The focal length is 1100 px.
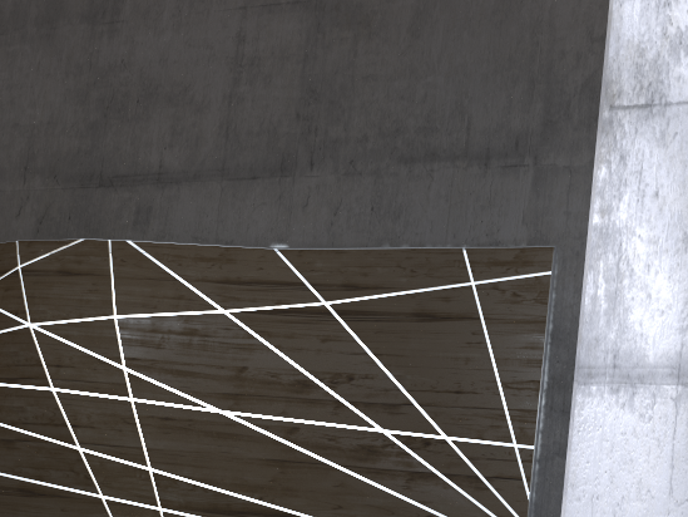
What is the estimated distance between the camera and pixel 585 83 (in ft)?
17.2

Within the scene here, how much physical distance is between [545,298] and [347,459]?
1.20 metres

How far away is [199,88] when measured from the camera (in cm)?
626

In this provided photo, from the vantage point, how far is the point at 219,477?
539 centimetres

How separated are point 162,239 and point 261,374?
1.08m

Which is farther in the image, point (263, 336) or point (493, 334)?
point (263, 336)

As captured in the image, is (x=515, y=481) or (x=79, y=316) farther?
(x=79, y=316)

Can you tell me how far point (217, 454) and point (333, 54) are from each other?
215 cm

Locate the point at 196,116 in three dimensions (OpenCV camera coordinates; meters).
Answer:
(-0.80, -0.75, 6.22)

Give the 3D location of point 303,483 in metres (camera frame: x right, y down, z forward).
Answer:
(-0.20, 1.07, 5.21)

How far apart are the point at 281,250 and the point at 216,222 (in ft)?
1.60

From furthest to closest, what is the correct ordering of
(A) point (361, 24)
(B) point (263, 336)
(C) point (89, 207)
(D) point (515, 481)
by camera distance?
(C) point (89, 207) → (A) point (361, 24) → (B) point (263, 336) → (D) point (515, 481)

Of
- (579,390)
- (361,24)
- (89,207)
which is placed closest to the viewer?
(579,390)

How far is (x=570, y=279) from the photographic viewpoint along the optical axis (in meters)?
5.00

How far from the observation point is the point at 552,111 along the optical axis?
17.3 ft

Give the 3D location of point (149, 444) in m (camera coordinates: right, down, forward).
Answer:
(-0.99, 0.94, 5.57)

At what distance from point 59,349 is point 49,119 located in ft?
5.14

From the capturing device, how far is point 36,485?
584 centimetres

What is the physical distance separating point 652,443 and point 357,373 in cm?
403

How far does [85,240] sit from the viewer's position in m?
5.97

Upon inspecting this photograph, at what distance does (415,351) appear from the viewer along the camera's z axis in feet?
17.1

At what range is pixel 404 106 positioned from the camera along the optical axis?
5.65m

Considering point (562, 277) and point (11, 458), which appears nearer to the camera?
point (562, 277)
